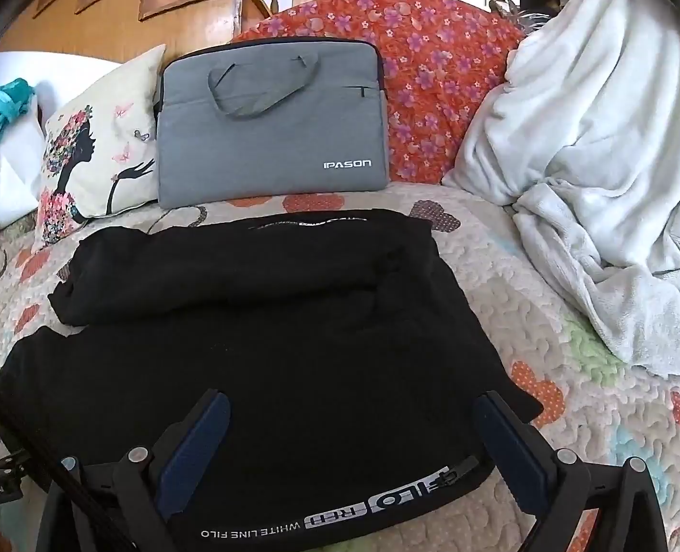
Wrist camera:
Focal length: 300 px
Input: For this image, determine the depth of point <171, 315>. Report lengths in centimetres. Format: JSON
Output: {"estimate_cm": 21.1}
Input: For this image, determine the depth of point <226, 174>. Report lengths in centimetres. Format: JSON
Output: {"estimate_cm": 41.8}
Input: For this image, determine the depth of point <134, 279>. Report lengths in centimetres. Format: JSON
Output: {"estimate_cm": 24.7}
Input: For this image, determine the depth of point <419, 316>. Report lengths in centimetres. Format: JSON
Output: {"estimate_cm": 22.0}
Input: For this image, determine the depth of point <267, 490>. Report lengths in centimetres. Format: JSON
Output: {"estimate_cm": 11.6}
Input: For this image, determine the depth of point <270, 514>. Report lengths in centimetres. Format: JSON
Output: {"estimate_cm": 10.6}
